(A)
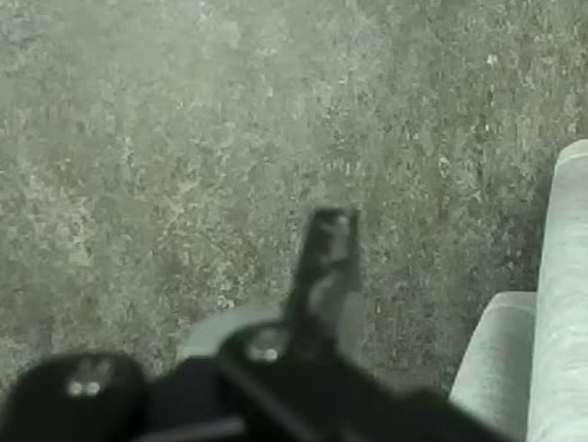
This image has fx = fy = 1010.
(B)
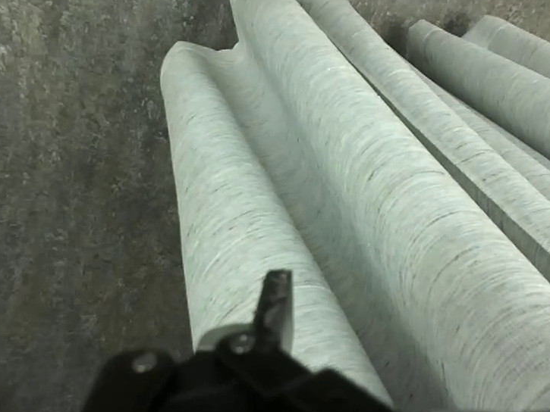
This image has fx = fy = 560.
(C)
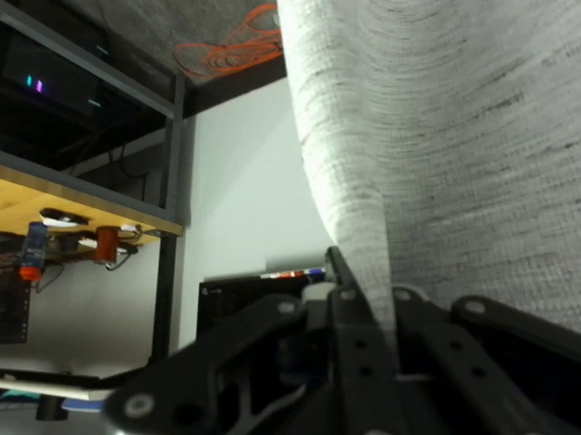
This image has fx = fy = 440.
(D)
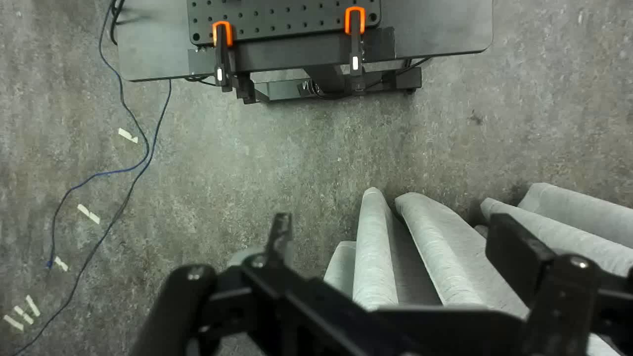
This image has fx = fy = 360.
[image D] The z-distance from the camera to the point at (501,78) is 130 cm.
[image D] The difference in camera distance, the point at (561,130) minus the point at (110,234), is -32 cm.
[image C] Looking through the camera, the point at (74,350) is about 227 cm away.
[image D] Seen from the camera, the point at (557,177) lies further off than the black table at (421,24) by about 76 cm.
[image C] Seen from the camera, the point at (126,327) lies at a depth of 209 cm.
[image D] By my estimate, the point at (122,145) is 156 cm from the camera.
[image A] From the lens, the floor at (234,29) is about 147 cm away.
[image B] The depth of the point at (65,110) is 127 cm.
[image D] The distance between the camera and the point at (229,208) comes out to 149 cm.
